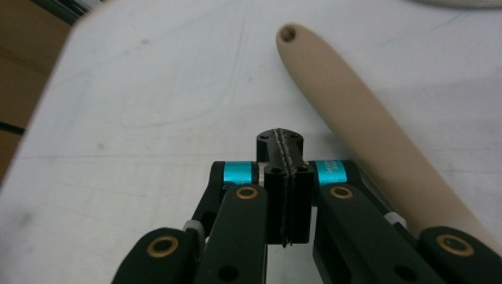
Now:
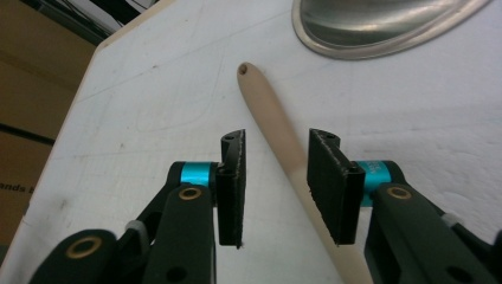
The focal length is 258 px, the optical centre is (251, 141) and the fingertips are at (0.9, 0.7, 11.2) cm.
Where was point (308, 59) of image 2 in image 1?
[407, 15]
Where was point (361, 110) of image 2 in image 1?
out of view
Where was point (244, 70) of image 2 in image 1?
[288, 35]
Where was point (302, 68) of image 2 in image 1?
[397, 29]
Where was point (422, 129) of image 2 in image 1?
out of view
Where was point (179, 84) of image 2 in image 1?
[179, 63]
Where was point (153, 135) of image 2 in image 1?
[143, 133]
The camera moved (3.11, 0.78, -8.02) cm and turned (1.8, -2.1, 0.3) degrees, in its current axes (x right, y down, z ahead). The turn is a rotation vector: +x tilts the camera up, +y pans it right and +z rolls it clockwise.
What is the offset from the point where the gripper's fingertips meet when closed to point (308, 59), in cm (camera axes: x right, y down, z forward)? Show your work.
Same point in image 1: (407, 15)
Lens distortion: small
Without the rotation = (407, 15) rotated by (-1.8, 2.1, -0.3) degrees = (417, 21)
Shift in x = 417 - 308 = 109 px
Pixels from centre = 417 - 251 = 166 px
Depth = (focal length * move right - pixels from centre * move ahead) / shift = (258 * 3.11 - 166 * (-8.02)) / 109 = (802.38 - (-1331.32)) / 109 = 2133.7 / 109 = 19.6 cm
Right of the camera = (x - centre x) * depth / focal length = (308 - 251) * 19.6 / 258 = 4.3 cm
Down from the camera = (y - centre y) * depth / focal length = (59 - 141) * 19.6 / 258 = -6.2 cm
Offset = (right, down, depth) - fingertips = (4.3, -6.2, 19.6) - (0.9, 0.7, 11.2) = (3.4, -6.9, 8.4) cm
Would closing now pinch that exact spot? no
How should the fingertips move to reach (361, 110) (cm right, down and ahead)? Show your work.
Same point in image 1: out of view, so can't triangulate
Depth by eye ~ 15.6 cm
Right of the camera = (x - centre x) * depth / focal length = (361 - 251) * 15.6 / 258 = 6.7 cm
Down from the camera = (y - centre y) * depth / focal length = (110 - 141) * 15.6 / 258 = -1.9 cm
Offset = (right, down, depth) - fingertips = (6.7, -1.9, 15.6) - (0.9, 0.7, 11.2) = (5.8, -2.6, 4.4) cm
Would closing now pinch that exact spot? no
